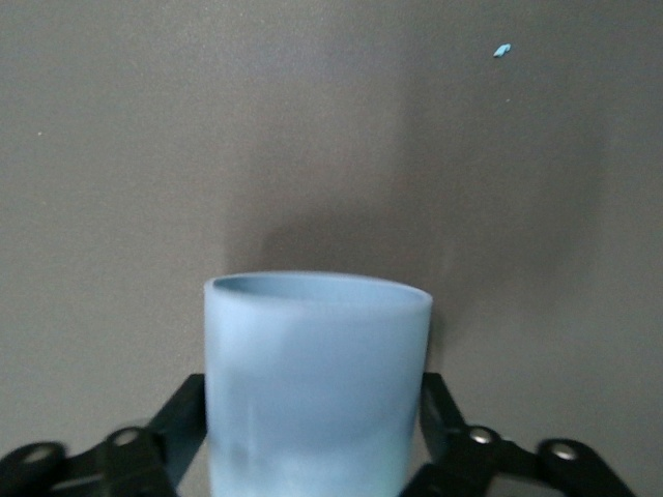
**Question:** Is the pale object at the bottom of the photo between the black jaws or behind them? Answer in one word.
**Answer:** Between

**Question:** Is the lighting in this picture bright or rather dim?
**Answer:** Rather dim, with soft shadows

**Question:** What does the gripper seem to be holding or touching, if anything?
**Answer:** The gripper has a light blue cup between its jaws.

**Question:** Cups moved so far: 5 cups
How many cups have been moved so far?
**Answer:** 5 cups

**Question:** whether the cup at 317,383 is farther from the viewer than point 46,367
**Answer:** no

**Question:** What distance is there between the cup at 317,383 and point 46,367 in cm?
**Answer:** Roughly 15.1 cm in a straight line.

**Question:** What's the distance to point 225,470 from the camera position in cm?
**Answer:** It's 12.4 cm away.

